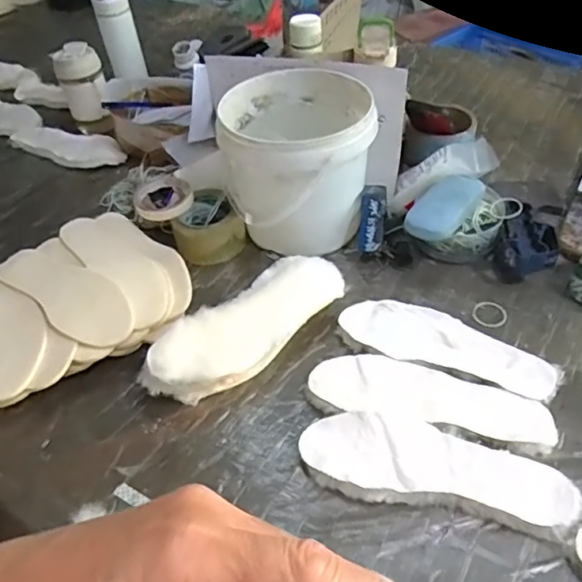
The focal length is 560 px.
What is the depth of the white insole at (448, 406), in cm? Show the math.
Edges: (310, 373), (554, 419)
Physical size ≈ 27.6 cm
Apparent size = √((554 − 310)² + (419 − 373)²) = 248 px
Distance from the camera = focal length × physical size ÷ apparent size = 560 × 27.6 ÷ 248 = 62.3 cm
